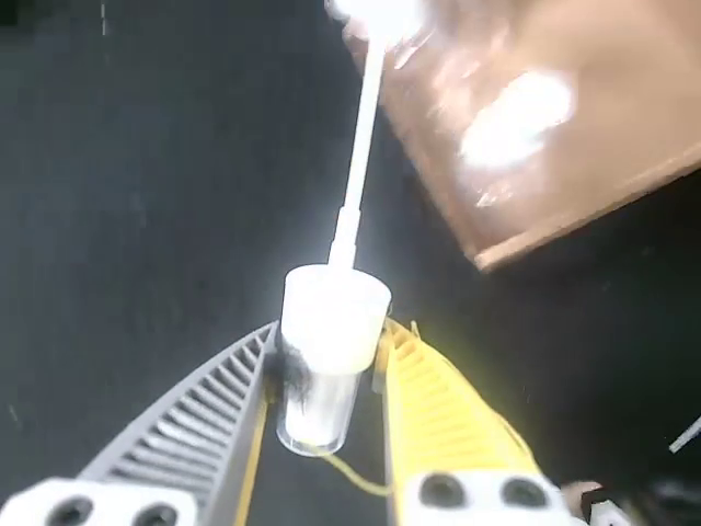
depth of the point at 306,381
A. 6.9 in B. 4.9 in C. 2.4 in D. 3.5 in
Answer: B. 4.9 in
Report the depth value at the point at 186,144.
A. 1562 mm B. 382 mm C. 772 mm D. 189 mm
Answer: B. 382 mm
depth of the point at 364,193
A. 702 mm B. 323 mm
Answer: B. 323 mm
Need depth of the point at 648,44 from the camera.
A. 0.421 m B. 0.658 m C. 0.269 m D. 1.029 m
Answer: C. 0.269 m
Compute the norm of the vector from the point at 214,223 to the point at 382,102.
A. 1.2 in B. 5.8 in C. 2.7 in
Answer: B. 5.8 in
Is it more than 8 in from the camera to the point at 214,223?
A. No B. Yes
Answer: B. Yes
